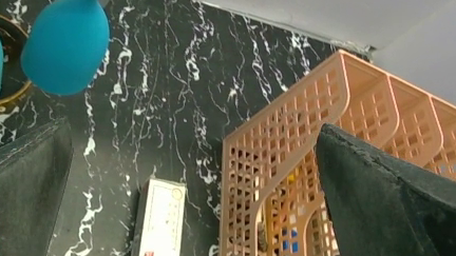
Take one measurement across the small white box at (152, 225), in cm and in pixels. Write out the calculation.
Real span ≈ 6.0 cm
Opposite edges: (136, 223), (181, 230)
Apparent span = √((181 - 136)² + (230 - 223)²) = 46 px
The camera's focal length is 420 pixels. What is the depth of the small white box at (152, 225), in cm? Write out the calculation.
Depth = focal length × real span / apparent span = 420 × 6.0 / 46 = 54.8 cm
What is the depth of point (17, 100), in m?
0.561
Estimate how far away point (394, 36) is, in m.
1.093
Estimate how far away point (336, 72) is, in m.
0.503
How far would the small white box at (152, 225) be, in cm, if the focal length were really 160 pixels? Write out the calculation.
Depth = focal length × real span / apparent span = 160 × 6.0 / 46 = 20.9 cm
